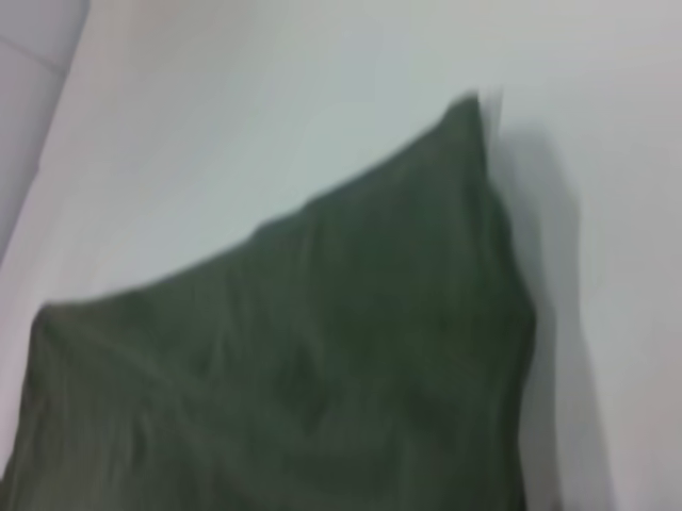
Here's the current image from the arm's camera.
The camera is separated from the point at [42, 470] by 51.8 cm.
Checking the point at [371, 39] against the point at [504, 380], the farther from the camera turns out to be the point at [371, 39].
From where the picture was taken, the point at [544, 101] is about 29.0 cm away.
